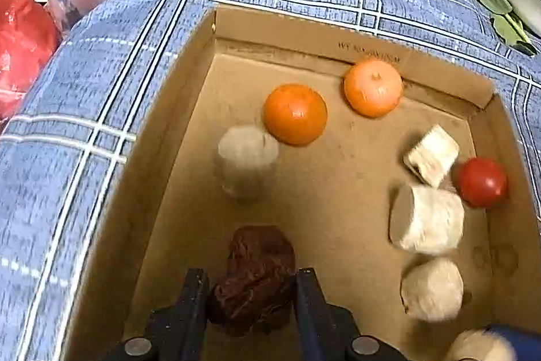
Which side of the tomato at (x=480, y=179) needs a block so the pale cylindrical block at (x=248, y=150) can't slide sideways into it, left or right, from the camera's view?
Left
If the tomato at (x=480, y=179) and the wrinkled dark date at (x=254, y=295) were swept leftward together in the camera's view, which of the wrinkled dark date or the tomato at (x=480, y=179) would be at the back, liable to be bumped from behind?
The tomato
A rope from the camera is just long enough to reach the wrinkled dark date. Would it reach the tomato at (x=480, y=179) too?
No
